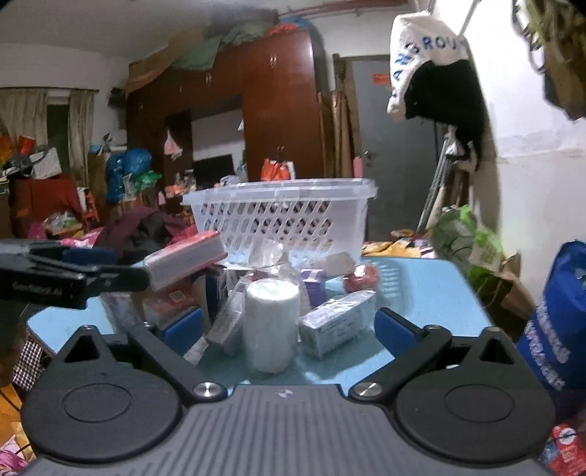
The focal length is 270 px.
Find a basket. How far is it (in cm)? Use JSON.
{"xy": [282, 216], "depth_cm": 34.6}
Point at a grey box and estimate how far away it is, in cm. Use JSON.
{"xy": [337, 320], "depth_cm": 21.3}
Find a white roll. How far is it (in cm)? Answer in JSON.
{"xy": [271, 324], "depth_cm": 18.4}
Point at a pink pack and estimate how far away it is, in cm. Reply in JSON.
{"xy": [185, 258], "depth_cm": 21.4}
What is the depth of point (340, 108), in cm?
252.3
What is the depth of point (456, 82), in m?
0.921
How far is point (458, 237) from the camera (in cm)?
84.2
